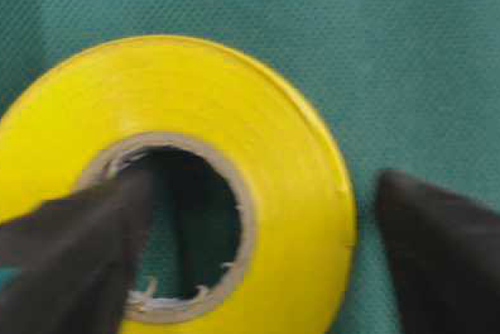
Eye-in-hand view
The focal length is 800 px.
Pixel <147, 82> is 0.02 m above the table.
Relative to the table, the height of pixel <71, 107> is 0.02 m.
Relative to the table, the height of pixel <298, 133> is 0.02 m.
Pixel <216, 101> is 0.02 m above the table.
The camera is 0.16 m above the table.
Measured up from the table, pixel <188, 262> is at 0.00 m.
